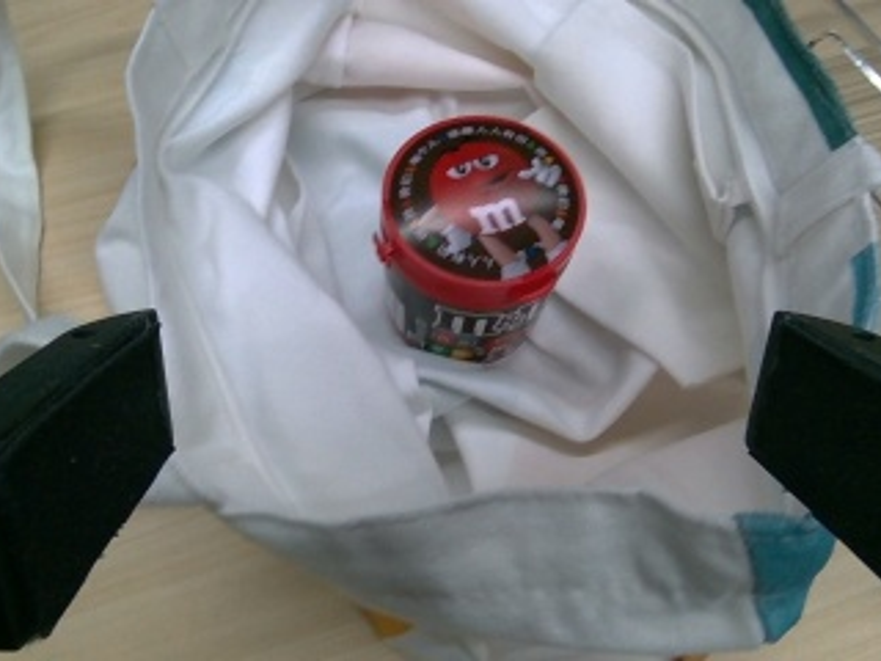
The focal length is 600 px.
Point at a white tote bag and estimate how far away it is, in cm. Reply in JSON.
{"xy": [529, 502], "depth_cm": 12.7}
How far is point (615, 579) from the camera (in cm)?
12.6
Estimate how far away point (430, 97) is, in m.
0.29
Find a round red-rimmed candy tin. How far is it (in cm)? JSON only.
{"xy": [477, 235], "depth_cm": 18.0}
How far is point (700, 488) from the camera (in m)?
0.17
